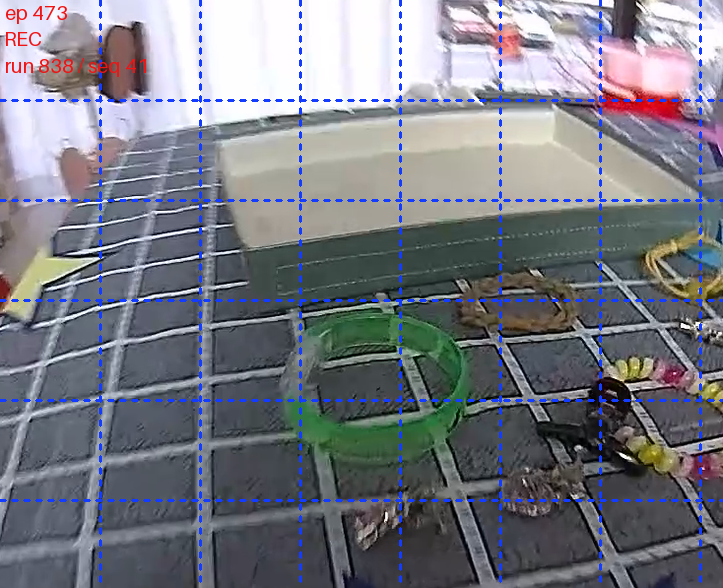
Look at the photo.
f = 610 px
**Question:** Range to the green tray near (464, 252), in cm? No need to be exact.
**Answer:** 30 centimetres or so.

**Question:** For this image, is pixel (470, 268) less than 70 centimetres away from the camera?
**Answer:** Yes

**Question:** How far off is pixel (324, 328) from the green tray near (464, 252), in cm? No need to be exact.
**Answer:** They're about 9 centimetres apart.

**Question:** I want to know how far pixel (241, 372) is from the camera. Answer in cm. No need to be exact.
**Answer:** I'd say 25 centimetres.

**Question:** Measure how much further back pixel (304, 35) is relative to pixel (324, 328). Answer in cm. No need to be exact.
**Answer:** 157 centimetres, approximately.

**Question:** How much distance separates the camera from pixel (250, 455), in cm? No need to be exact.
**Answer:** Around 21 centimetres.

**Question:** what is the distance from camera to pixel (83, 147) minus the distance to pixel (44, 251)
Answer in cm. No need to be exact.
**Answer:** It's 153 centimetres farther away.

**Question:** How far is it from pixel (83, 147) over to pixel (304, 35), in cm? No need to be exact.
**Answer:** I'd say 82 centimetres.

